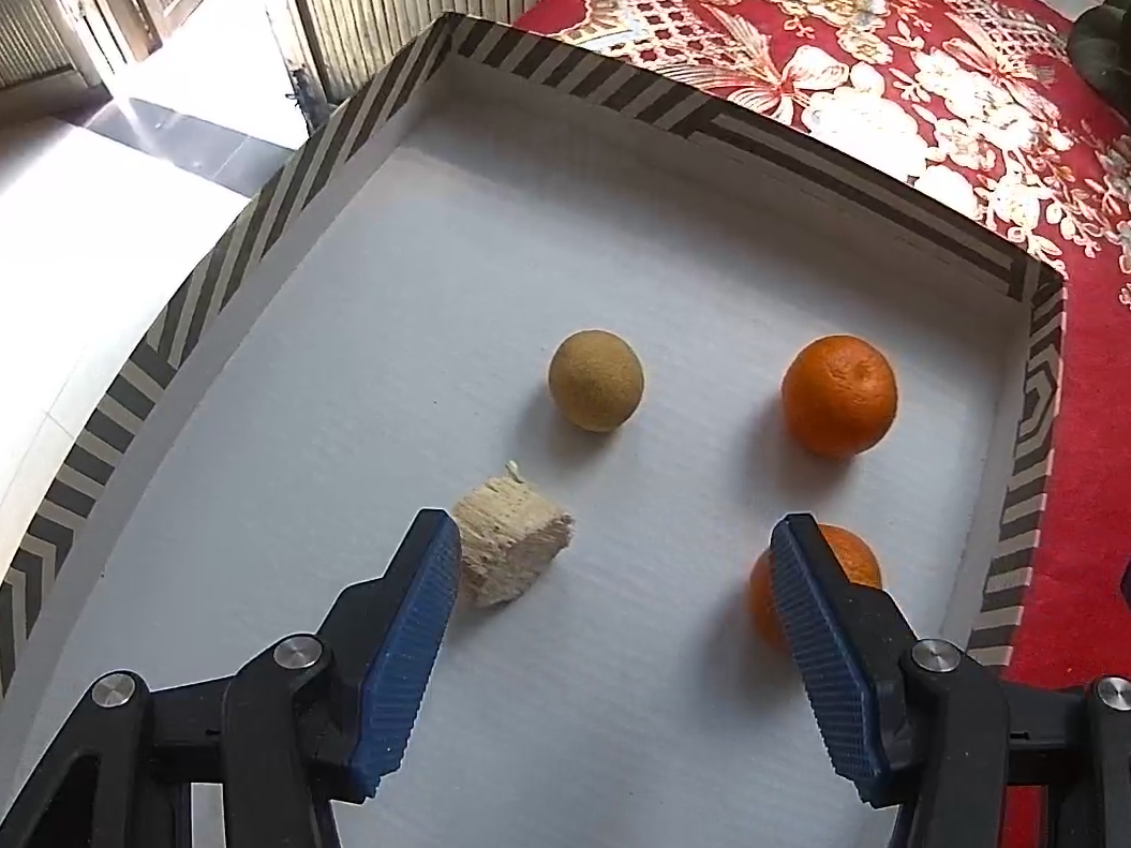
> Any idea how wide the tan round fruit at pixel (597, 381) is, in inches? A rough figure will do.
1 in
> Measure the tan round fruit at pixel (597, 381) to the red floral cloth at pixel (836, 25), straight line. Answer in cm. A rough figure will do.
22 cm
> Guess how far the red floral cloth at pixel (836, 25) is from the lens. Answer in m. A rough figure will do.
0.27 m
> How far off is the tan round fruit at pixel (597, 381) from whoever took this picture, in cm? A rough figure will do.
16 cm
